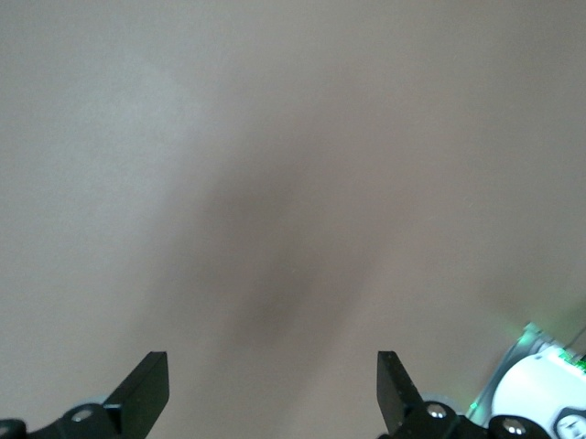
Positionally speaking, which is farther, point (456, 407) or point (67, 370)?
point (456, 407)

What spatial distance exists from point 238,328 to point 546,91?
0.536 m

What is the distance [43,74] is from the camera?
0.319 metres

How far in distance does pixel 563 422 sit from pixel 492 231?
0.922 ft

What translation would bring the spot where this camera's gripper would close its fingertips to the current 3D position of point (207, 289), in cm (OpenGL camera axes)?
(-9.0, -1.3, -23.9)

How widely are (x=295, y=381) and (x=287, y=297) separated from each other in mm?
120

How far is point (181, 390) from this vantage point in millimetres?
416

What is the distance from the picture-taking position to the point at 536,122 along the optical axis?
507mm

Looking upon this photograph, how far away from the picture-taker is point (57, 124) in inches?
12.96

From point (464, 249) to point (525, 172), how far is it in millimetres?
147

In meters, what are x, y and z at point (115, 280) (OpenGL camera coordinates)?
(-0.189, -0.060, -0.371)

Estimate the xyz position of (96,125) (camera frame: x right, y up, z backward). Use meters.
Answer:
(-0.192, 0.094, -0.339)

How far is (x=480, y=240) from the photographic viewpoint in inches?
20.31

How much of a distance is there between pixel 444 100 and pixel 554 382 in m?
0.455

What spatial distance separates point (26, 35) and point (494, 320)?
2.241 feet

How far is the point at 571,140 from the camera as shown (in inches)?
21.07

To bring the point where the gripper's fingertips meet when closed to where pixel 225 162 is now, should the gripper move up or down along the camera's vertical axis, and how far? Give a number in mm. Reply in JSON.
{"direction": "up", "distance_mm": 128}

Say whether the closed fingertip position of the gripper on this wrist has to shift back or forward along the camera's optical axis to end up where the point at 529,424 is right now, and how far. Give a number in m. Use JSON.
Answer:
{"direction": "back", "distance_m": 0.070}

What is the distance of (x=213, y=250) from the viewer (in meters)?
0.397

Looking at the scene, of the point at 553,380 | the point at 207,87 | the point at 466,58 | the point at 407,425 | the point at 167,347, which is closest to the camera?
the point at 407,425

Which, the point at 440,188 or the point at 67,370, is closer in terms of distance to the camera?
the point at 67,370

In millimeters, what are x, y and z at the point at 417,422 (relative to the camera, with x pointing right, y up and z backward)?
(34, -56, -99)

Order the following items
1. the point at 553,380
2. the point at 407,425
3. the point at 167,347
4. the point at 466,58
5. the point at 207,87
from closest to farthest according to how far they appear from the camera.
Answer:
1. the point at 407,425
2. the point at 207,87
3. the point at 167,347
4. the point at 466,58
5. the point at 553,380

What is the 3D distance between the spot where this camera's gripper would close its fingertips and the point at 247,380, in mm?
312

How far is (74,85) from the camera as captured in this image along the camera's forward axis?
32.8 centimetres

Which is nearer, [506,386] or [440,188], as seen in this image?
[440,188]

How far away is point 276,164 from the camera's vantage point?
0.401 meters
